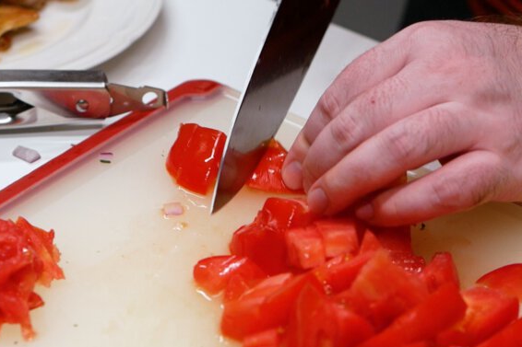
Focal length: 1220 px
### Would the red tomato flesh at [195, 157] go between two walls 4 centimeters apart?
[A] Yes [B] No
[A]

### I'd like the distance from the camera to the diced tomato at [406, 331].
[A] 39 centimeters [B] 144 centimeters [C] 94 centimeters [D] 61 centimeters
[A]

